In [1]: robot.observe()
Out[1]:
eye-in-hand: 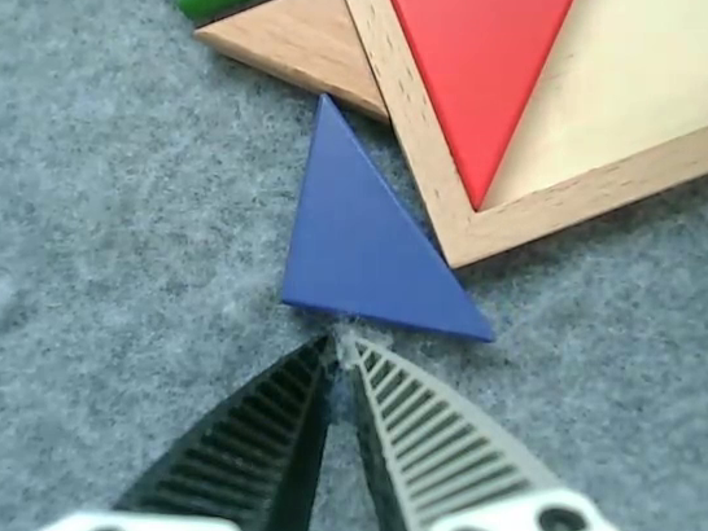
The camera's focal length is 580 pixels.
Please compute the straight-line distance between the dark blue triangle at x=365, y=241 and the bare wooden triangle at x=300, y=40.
4.7 centimeters
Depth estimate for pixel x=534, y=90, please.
13.1 centimeters
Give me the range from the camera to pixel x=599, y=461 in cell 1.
12.7 centimeters
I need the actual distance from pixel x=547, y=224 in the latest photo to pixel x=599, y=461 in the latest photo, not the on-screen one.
5.3 centimeters
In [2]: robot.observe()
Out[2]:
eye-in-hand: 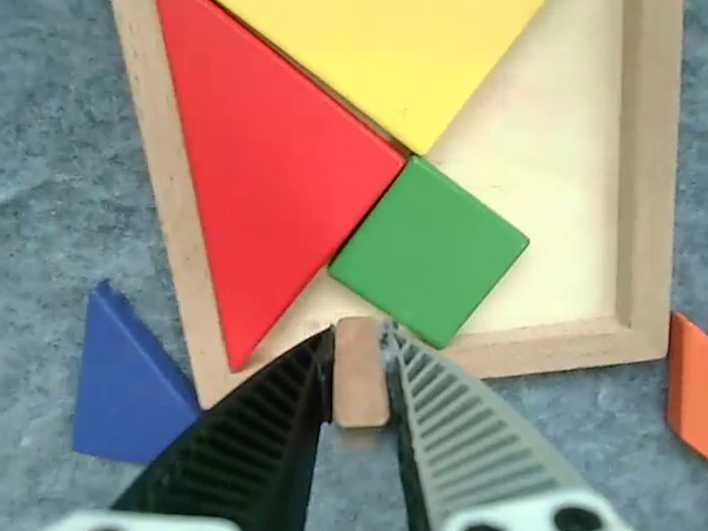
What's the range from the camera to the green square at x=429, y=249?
14.0 centimeters
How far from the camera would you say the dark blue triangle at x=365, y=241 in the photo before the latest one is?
12.5 centimeters
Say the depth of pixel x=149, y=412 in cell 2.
15.3 centimeters
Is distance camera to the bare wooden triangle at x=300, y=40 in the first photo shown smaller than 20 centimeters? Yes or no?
yes
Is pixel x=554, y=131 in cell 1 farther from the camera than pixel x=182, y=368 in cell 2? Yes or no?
no
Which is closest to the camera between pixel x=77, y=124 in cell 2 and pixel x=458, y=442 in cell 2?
pixel x=458, y=442 in cell 2
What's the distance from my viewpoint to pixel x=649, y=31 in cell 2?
12.7 centimeters
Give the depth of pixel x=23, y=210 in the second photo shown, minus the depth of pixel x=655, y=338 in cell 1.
2.1 centimeters
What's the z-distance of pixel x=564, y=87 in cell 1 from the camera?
13.1 centimeters
